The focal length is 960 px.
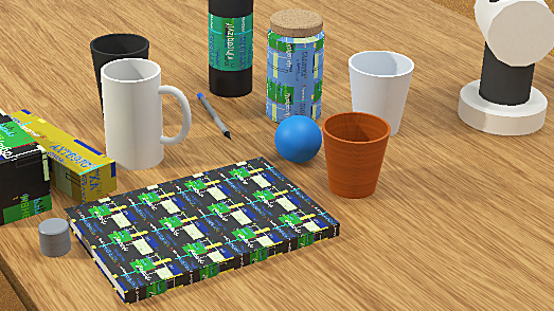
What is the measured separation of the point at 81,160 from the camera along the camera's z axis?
1.063 metres

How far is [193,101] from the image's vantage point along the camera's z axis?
1.288m

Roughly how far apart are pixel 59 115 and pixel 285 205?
37.2 centimetres

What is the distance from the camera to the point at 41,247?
96.5cm

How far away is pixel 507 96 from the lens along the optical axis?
1.211 meters

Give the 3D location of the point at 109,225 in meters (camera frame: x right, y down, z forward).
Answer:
(-0.171, 0.072, 0.990)

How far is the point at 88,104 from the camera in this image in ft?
4.174

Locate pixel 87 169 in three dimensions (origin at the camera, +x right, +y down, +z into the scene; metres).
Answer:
(-0.205, 0.015, 1.044)

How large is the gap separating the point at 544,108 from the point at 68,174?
604 mm

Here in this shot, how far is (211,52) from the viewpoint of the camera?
128.1 cm

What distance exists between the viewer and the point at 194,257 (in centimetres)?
94.3

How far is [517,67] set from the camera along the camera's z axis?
1192mm

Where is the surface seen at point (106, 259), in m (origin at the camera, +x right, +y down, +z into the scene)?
(-0.165, 0.101, 0.938)

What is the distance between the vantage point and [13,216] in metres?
1.018
